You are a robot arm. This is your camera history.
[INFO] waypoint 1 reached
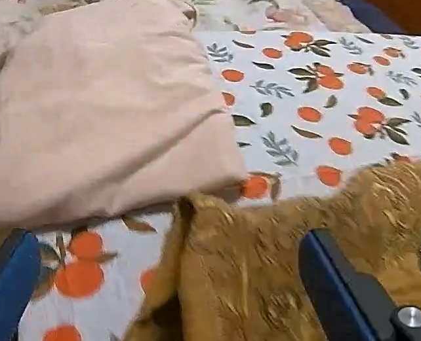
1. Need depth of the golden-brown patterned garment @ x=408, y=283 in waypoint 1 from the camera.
about 192 mm
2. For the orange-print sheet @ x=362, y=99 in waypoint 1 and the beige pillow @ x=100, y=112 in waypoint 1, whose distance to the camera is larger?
the orange-print sheet
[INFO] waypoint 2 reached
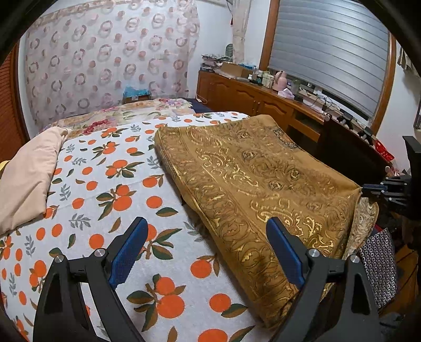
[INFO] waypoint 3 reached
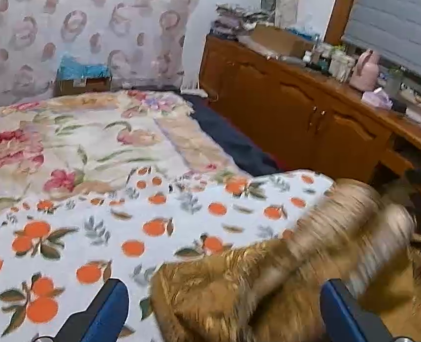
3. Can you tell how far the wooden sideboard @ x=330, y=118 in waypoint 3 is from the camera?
about 1339 mm
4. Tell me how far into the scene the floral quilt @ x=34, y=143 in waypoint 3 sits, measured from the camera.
about 822 mm
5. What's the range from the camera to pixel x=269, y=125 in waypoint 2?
about 330 mm
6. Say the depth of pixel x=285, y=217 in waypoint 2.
about 155 mm
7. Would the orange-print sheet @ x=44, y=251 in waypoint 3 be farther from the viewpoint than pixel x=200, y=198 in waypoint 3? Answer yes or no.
no
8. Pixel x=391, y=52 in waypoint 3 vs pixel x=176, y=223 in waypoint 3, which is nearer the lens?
pixel x=176, y=223 in waypoint 3
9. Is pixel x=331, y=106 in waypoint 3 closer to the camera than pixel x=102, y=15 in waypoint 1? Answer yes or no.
no
